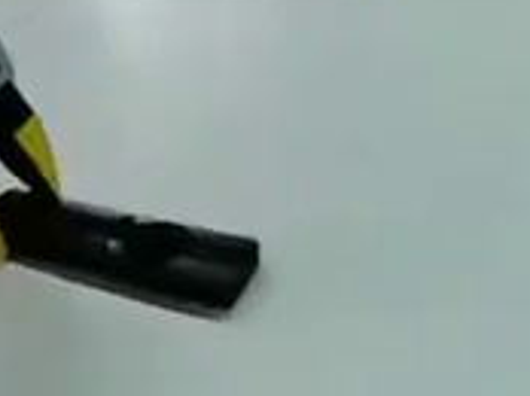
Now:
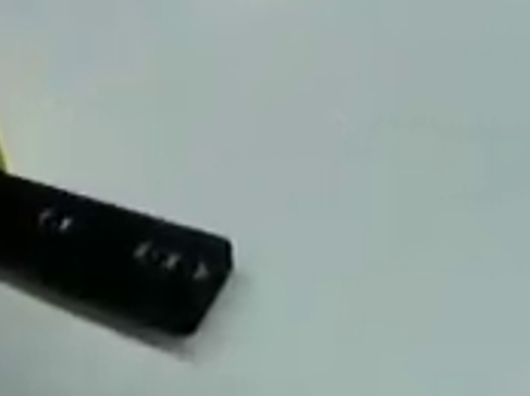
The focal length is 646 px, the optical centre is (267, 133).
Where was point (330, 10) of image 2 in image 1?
[229, 141]
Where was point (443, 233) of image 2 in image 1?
[340, 347]
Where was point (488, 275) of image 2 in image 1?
[384, 382]
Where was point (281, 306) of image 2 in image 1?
out of view
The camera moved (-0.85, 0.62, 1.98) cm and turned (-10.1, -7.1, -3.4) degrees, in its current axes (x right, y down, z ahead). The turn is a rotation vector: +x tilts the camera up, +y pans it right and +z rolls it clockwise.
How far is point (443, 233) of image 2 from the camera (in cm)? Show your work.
In image 1: (340, 347)
Lens distortion: too large to triangulate
Depth ≈ 21.4 cm
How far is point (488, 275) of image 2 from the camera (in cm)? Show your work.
In image 1: (384, 382)
Lens distortion: too large to triangulate
Depth ≈ 19.8 cm
